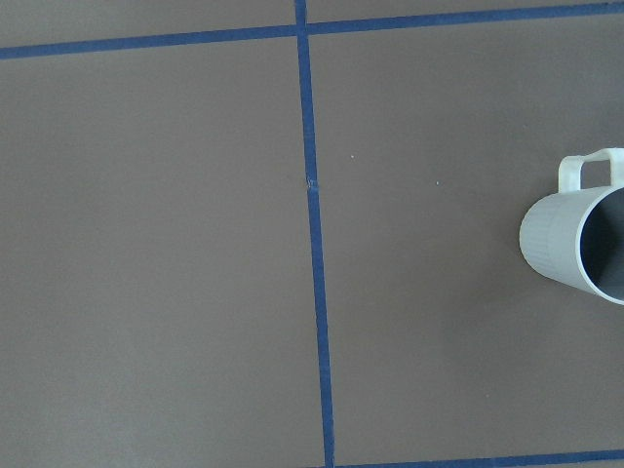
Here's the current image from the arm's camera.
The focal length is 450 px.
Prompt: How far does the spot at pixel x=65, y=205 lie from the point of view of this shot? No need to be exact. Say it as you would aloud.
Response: Four hundred eight millimetres.

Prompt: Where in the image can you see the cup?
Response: x=574, y=239

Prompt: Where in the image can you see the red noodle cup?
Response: Not in view.

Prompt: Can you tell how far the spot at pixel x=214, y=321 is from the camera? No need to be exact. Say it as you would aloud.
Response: Four hundred eleven millimetres.

